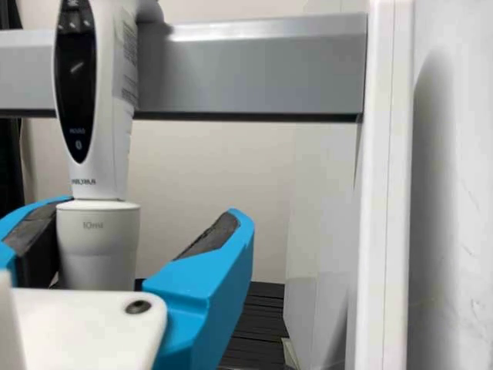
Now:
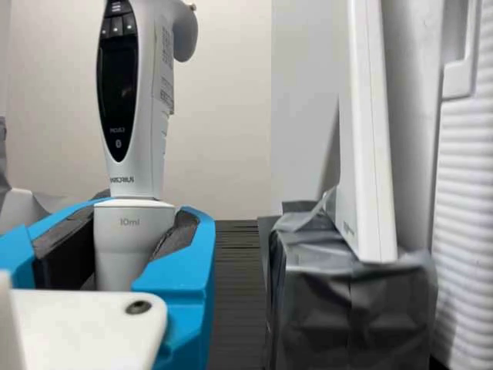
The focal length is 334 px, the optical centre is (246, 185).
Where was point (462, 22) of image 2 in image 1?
out of view
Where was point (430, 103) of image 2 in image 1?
out of view
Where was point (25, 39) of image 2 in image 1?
hidden
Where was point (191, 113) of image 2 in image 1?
[217, 152]
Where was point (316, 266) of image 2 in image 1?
out of view
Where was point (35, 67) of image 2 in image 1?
hidden
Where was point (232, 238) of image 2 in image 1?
[243, 320]
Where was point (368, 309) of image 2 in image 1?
out of view
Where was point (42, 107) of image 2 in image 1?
hidden
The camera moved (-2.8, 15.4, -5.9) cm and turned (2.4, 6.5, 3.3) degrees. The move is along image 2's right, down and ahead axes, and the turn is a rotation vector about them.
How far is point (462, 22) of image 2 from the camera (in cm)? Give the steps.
In image 1: out of view, so can't triangulate
Depth: about 18.4 cm
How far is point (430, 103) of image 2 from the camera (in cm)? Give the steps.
In image 1: out of view, so can't triangulate
Depth: about 20.7 cm
